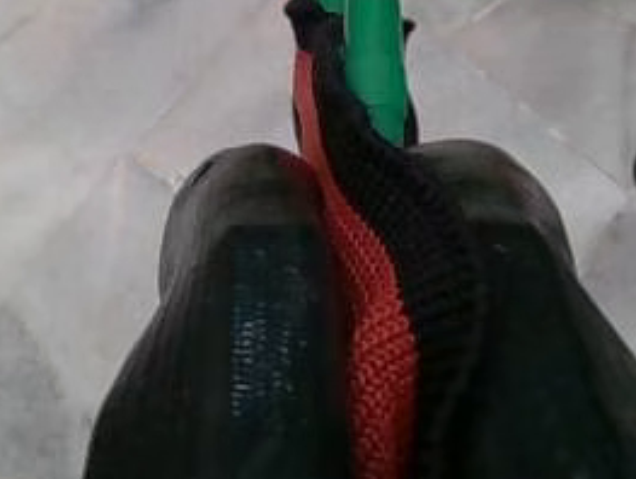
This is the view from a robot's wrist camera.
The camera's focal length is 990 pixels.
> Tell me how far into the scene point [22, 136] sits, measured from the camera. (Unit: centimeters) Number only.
94.0
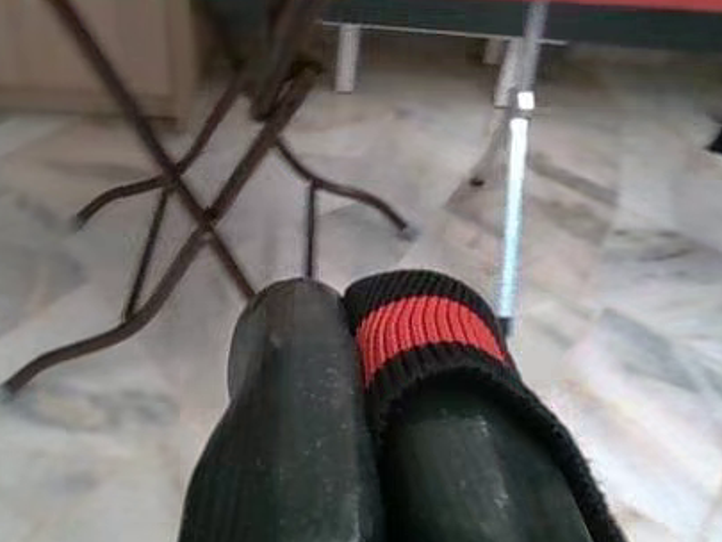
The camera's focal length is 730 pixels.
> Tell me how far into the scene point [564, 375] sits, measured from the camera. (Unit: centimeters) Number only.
115.9
